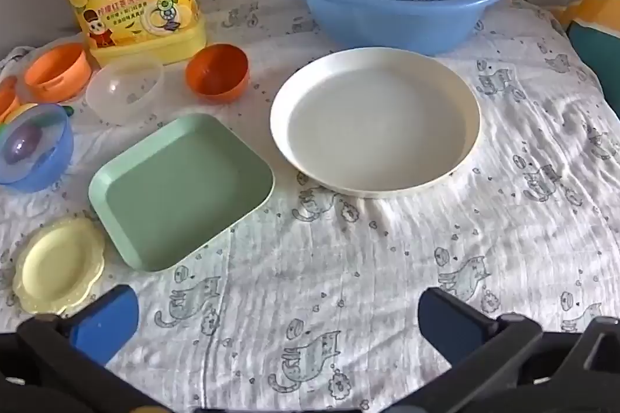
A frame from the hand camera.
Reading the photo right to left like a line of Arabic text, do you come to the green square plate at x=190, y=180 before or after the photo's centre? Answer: after
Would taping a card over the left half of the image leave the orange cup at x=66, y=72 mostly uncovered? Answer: no
